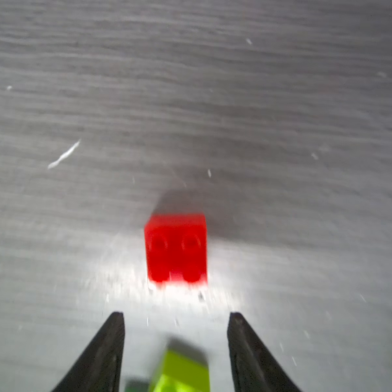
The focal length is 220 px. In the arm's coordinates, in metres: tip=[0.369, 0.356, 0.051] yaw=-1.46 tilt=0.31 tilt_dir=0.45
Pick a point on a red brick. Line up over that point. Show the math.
Red brick: at (176, 249)
Where the gripper would land: (191, 272)
Error right in the image ≈ -0.007 m
Error up in the image ≈ 0.023 m
Image right, in the arm's axes = (cos(yaw), sin(yaw)) = (cos(-1.46), sin(-1.46)) = (0.111, -0.994)
Image up, in the arm's axes = (-sin(yaw), cos(yaw)) = (0.994, 0.111)
Move = error right × image right + error up × image up = -0.007 × (0.111, -0.994) + 0.023 × (0.994, 0.111) = (0.022, 0.010) m
New position = tip + move = (0.369, 0.356) + (0.022, 0.010) = (0.391, 0.366) m
Length of the move = √(0.022² + 0.010²) = 0.024 m
Already lined up (within 0.02 m)? 0.024 ≥ 0.02, so no
